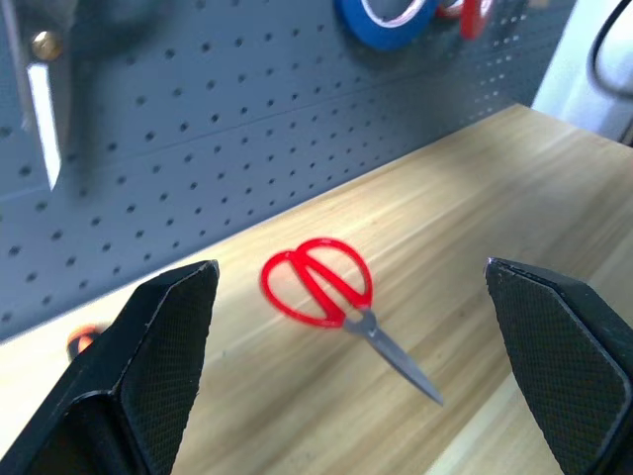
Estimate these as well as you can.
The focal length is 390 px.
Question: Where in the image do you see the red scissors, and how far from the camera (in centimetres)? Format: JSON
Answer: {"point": [321, 287], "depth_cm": 31.3}

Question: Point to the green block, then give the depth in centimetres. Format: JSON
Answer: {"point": null, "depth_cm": null}

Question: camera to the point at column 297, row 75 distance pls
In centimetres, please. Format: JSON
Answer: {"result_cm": 31.0}

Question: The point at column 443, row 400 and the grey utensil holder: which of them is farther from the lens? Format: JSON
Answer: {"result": null}

